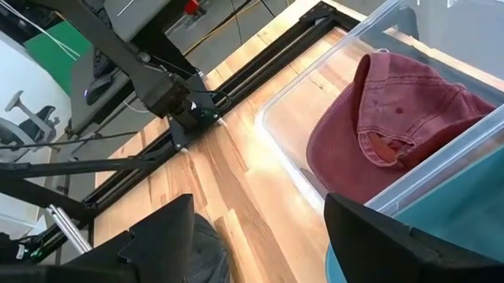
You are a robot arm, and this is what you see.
left shift needed to align gripper with the red cap? (yes/no)
Answer: no
I need the approach-axis distance from the fingertips to the red cap. (Unit: millimetres) Use a full sentence.
Answer: Measured along the approach axis, the fingertips are short of the red cap by 250 millimeters.
